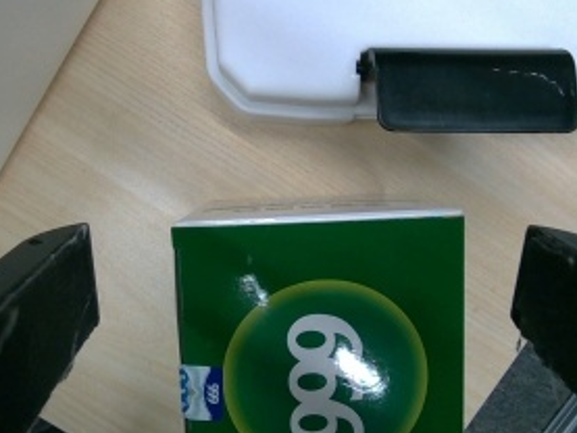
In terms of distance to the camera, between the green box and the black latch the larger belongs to the black latch.
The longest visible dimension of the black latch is 66 mm.
